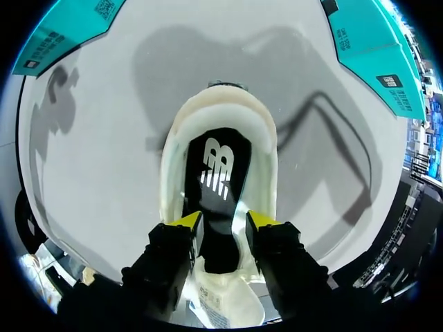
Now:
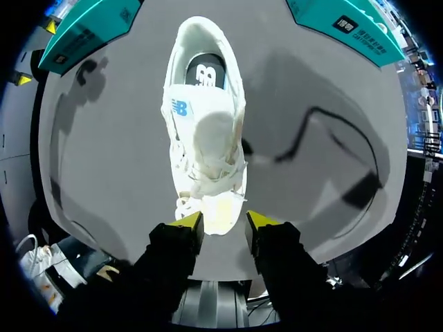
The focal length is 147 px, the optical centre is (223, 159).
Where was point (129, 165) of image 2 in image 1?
[117, 222]
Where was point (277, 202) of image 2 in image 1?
hidden
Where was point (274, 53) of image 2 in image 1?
[308, 107]
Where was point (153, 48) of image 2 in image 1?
[135, 67]
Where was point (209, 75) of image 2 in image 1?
[223, 163]
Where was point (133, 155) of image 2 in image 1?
[122, 215]
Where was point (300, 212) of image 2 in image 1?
hidden
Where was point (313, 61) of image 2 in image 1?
[344, 120]
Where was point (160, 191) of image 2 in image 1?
hidden
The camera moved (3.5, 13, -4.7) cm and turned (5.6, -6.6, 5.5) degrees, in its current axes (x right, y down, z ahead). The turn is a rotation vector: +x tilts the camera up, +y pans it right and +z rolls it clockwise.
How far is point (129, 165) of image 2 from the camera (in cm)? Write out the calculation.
Match in image 1: (117, 222)
Lens distortion: too large to triangulate
Depth ≈ 24.0 cm
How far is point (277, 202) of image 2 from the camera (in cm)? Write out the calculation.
Match in image 1: hidden, so can't triangulate
Depth ≈ 24.5 cm
